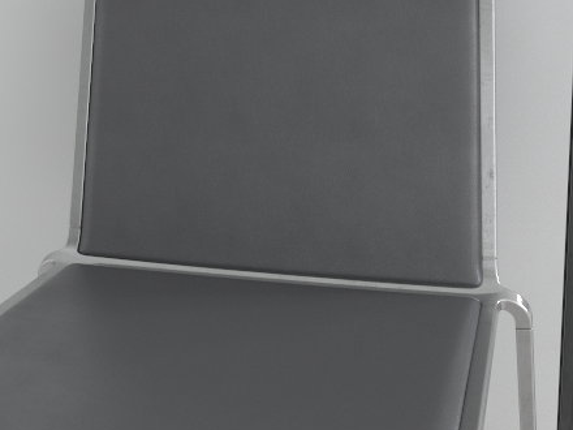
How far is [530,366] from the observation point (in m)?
1.17

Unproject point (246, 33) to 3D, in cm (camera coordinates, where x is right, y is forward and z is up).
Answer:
(-4, 117, 19)

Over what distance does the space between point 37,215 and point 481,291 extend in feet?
2.01

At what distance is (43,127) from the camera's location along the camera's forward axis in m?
1.43

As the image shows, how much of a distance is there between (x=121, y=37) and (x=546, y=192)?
494 millimetres

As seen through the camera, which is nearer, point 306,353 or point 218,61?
point 306,353

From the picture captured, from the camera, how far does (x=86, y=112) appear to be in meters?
1.23

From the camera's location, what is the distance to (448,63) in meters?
1.13

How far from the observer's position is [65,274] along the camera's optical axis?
1.19 metres

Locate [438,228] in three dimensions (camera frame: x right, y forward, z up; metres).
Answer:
(0.15, 1.15, -0.01)

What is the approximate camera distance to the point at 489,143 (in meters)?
1.14

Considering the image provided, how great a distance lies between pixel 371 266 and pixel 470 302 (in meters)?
0.11

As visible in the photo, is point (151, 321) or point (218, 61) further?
point (218, 61)

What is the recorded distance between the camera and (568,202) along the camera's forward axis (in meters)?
1.45

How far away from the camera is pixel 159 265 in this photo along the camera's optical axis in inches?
48.1

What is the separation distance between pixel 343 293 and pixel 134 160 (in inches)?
10.4

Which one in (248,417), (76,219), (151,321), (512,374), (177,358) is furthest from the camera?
(512,374)

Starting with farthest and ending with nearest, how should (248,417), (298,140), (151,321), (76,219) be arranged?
(76,219) > (298,140) > (151,321) > (248,417)

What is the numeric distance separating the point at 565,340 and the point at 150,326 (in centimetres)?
75

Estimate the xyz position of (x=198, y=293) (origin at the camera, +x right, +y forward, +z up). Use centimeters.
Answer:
(-9, 114, -8)

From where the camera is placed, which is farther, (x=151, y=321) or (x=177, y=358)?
(x=151, y=321)

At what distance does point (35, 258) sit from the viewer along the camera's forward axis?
150 cm

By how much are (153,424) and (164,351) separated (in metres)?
0.13
